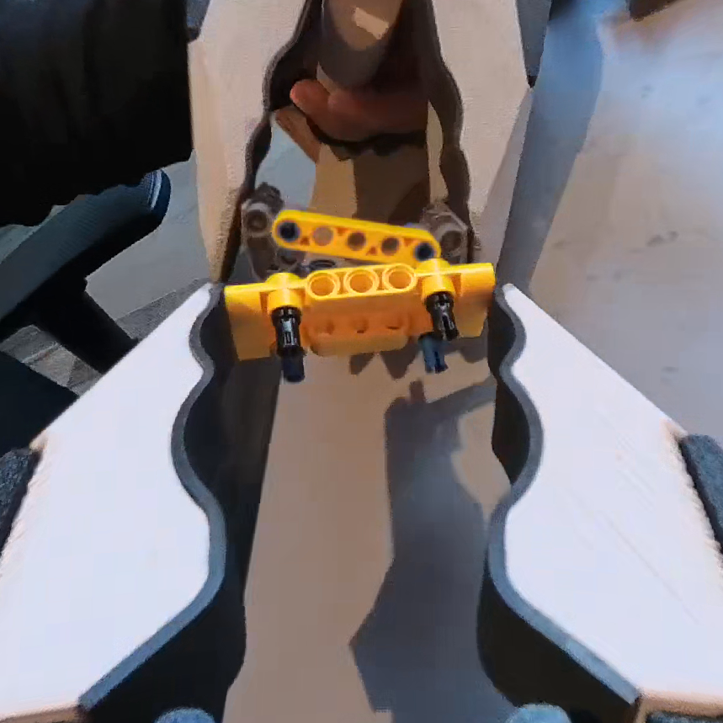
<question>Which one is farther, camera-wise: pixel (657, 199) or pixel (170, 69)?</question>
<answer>pixel (170, 69)</answer>
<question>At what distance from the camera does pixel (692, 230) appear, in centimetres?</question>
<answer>approximately 17.6 centimeters</answer>
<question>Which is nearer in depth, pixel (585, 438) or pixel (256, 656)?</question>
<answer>pixel (585, 438)</answer>
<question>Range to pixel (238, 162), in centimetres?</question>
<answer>approximately 17.3 centimeters</answer>
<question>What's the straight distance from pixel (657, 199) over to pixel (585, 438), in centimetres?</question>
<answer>approximately 12.1 centimeters</answer>
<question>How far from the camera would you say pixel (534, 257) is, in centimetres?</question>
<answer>approximately 20.5 centimeters</answer>
